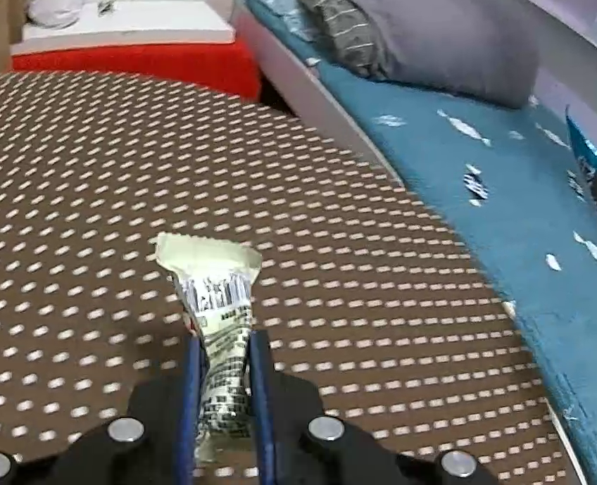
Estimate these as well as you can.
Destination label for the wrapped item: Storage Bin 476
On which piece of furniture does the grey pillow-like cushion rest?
The grey cushion rests on the bed with the teal cover.
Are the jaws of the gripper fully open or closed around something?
The jaws are closed around a wrapped item.
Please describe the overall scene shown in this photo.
A dark gripper is positioned over a brown surface patterned with small pale marks, with a pale, printed wrapper between its jaws. To the right is a bed with a patterned teal cover and a grey cushion. A red object with a white top is visible in the background.
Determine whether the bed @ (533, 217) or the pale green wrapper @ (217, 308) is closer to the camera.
The pale green wrapper.
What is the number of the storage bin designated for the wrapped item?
Storage Bin 476
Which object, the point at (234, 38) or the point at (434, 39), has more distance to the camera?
The point at (234, 38).
